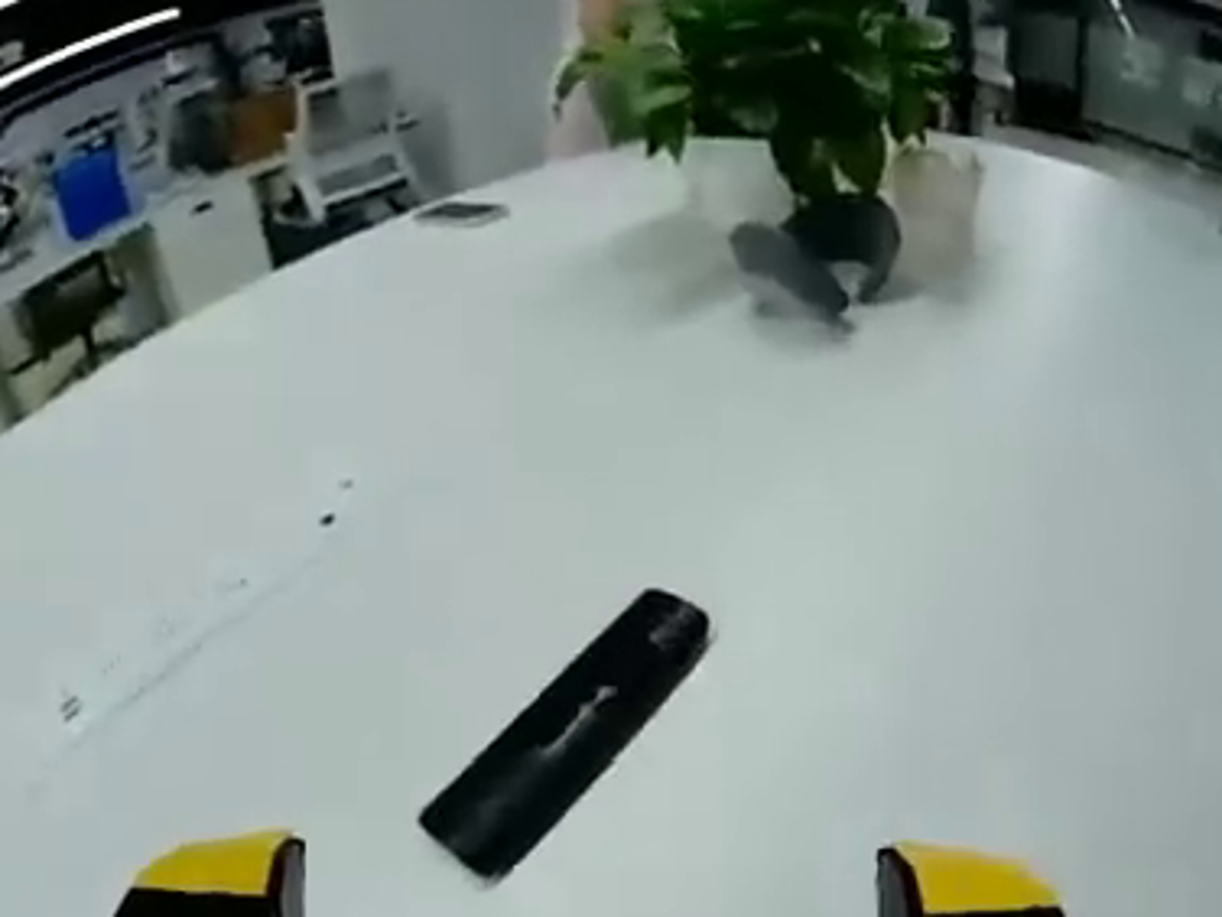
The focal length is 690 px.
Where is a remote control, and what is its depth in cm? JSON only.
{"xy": [567, 726], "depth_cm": 26.6}
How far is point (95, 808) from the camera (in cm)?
25.1
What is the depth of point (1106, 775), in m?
0.215
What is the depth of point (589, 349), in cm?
53.2
